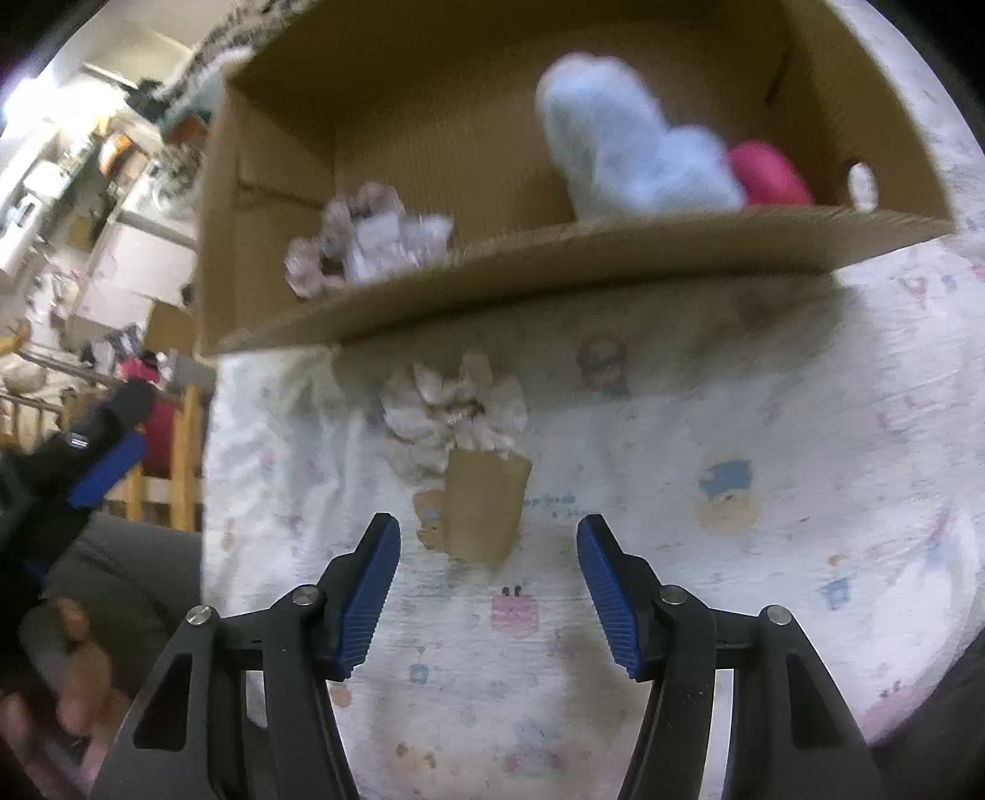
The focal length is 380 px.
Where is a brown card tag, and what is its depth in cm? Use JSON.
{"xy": [486, 507], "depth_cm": 15.0}
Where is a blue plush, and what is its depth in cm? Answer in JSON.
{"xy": [635, 160], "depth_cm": 8.2}
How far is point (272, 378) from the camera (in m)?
0.22
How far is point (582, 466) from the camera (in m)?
0.14
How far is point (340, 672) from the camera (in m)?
0.06
